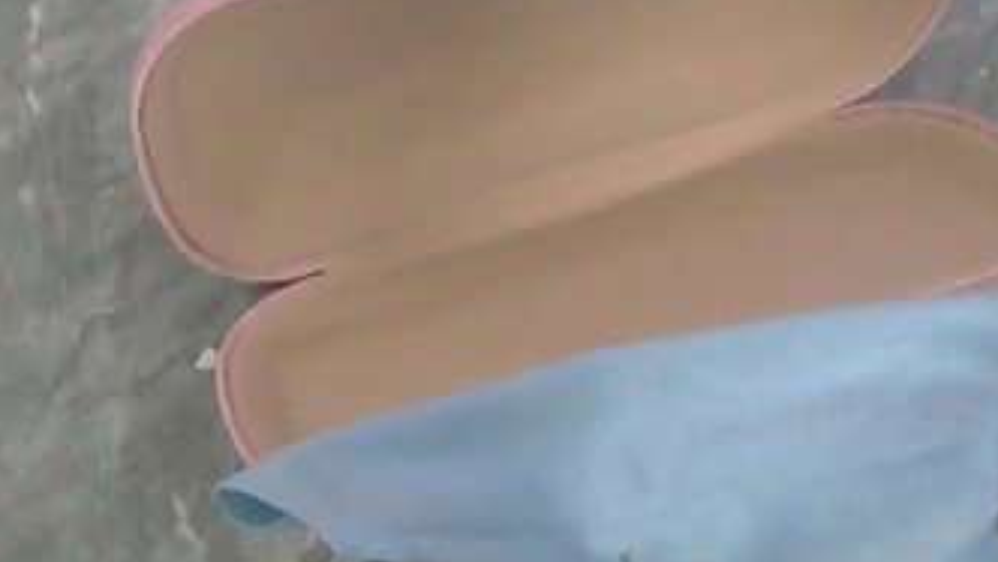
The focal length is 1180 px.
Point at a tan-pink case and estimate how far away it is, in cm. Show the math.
Position in the image: (533, 121)
Opposite edges: (162, 220), (918, 47)
Size in the image = √((918 − 162)² + (220 − 47)²) = 776 px
True size ≈ 15.6 cm
Depth = focal length × true size ÷ size in the image = 1180 × 15.6 ÷ 776 = 23.7 cm
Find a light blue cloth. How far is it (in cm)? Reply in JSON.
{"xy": [695, 536], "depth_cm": 17.5}
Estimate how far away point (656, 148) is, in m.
0.239
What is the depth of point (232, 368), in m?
0.215
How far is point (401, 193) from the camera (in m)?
0.228
